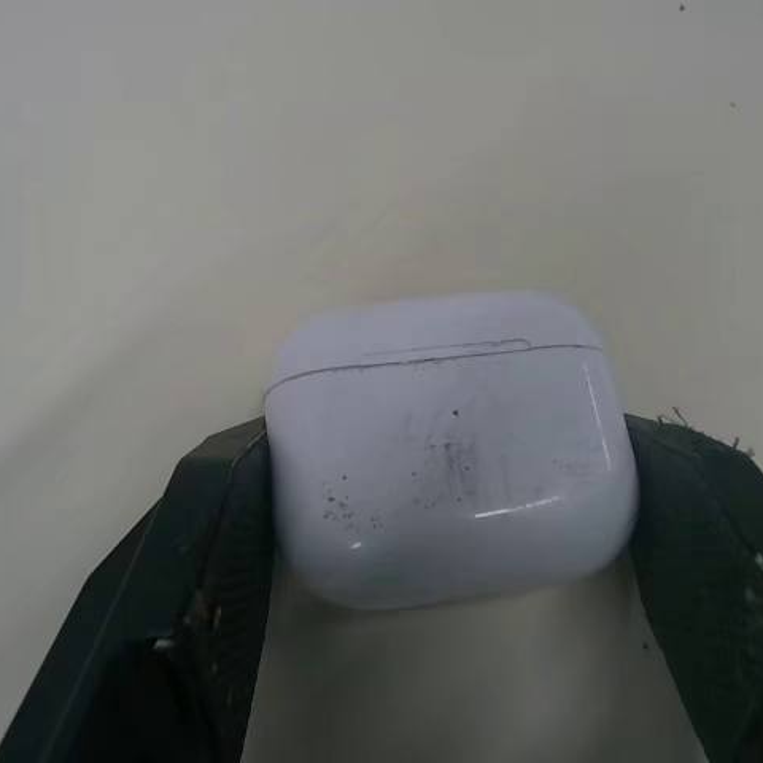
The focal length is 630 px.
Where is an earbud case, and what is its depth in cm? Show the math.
Position in the image: (453, 447)
Edges: (274, 474), (623, 422)
Size in the image = sqrt((623 - 274)**2 + (474 - 422)**2) = 353 px
Actual size ~ 4.8 cm
Distance from the camera = focal length * actual size / size in the image = 630 * 4.8 / 353 = 8.6 cm
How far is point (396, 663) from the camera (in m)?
0.089
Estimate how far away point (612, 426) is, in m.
0.085
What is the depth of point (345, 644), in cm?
9.0
